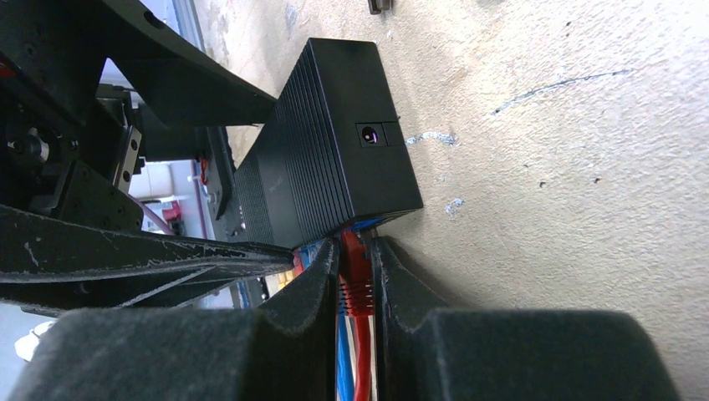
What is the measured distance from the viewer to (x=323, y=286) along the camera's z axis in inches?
3.71

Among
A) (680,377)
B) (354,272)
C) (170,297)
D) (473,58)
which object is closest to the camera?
(680,377)

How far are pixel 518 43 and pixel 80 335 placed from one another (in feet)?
0.332

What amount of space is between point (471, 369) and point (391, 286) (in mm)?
57

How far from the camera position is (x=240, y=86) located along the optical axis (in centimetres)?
18.4

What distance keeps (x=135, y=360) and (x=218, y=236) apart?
1.386ft

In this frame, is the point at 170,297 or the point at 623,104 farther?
the point at 170,297

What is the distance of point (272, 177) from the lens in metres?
0.178

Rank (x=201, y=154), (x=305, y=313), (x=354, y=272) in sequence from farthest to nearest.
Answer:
1. (x=201, y=154)
2. (x=354, y=272)
3. (x=305, y=313)

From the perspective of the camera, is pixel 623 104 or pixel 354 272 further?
pixel 354 272

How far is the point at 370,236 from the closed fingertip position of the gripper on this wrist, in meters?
0.016

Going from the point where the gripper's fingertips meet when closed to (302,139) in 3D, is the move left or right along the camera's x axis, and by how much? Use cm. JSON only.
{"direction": "left", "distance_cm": 2.1}

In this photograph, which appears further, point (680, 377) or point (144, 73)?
point (144, 73)

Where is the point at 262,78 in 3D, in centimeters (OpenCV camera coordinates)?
(-6.8, -8.8, 25.0)

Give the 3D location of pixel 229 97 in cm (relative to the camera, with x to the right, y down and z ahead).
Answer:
(-6.9, -5.7, 19.0)

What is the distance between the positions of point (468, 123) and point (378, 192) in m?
0.035

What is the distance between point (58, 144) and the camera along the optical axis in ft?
0.494

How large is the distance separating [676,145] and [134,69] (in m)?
0.203

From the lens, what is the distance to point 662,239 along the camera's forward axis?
7.0cm

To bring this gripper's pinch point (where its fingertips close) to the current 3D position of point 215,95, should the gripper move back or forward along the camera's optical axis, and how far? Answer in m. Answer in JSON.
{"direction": "forward", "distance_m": 0.040}

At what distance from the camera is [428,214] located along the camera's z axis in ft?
0.414

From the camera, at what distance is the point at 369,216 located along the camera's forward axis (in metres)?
0.119

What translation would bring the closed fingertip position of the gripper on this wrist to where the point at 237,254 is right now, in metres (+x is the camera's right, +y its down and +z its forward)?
(-0.050, -0.006, 0.004)

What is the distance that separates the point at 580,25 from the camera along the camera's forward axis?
7.7cm

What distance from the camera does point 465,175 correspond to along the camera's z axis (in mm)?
110

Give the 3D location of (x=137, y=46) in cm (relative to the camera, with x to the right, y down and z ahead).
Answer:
(-10.0, -7.1, 16.0)
